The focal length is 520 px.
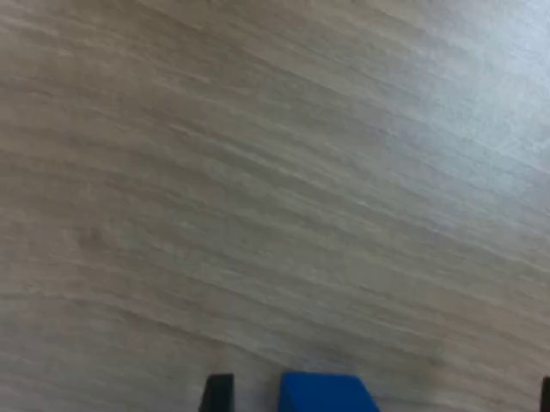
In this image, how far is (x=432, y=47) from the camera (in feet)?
0.507

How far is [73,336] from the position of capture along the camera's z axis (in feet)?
0.498

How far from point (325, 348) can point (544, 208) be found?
83mm

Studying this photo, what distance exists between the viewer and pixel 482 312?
173mm

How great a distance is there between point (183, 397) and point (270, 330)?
0.109 ft

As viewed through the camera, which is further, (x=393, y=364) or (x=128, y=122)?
(x=393, y=364)

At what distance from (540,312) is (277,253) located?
3.61 inches

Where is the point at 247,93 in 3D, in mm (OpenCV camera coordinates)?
(-8, -32, 148)

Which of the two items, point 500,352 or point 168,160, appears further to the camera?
point 500,352

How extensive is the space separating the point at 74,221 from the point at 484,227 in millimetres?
123

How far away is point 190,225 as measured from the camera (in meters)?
0.152

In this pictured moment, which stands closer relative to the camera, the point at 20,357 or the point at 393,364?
the point at 20,357

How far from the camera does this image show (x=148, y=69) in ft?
0.467

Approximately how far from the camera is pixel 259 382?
0.164m

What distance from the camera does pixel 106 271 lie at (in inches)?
5.91

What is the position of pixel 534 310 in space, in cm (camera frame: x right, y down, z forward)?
(8.6, 3.4, 17.6)

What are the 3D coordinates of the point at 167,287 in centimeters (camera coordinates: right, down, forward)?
(-3.1, 2.4, 15.4)

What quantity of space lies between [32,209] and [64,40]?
46 millimetres

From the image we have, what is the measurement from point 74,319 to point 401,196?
10.3cm

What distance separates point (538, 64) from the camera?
16.1 cm

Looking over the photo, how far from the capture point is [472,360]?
175 mm
